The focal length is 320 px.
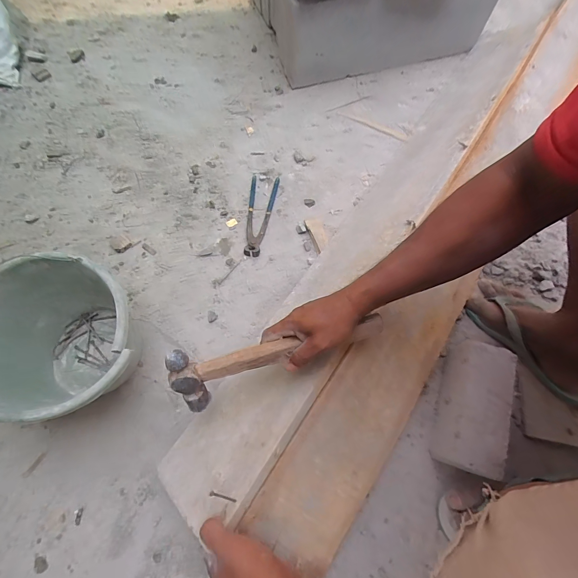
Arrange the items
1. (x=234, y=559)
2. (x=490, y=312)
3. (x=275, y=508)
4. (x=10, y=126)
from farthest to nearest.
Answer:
(x=10, y=126), (x=490, y=312), (x=275, y=508), (x=234, y=559)

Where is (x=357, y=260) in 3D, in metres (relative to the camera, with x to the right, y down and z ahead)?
(0.123, -0.051, 0.585)

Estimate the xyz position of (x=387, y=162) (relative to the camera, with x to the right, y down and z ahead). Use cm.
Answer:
(24.2, -31.1, 79.7)

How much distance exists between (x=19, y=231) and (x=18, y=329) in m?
0.305

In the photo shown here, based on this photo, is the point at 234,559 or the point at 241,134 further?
the point at 241,134

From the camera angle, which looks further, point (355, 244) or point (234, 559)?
point (355, 244)

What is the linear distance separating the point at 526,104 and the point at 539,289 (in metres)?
0.464

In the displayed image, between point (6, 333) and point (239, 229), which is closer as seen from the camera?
point (6, 333)

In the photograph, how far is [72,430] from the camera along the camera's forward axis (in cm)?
55.8

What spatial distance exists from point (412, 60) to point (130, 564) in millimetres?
1305

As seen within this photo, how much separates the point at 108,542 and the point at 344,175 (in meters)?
0.842

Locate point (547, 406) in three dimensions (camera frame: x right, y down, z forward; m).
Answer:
(0.459, 0.210, 0.576)

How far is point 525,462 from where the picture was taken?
0.533m

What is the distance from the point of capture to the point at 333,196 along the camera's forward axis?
0.769 metres

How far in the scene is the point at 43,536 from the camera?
1.619 ft

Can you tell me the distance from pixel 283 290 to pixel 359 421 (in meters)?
0.287

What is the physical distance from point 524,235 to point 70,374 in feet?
2.376

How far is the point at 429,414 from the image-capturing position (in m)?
0.579

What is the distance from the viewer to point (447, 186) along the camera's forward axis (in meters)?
0.630

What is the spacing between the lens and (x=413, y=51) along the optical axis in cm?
90.8

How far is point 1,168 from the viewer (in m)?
0.779

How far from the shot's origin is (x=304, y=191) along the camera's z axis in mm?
770

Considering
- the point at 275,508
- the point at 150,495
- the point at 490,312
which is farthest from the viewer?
the point at 490,312
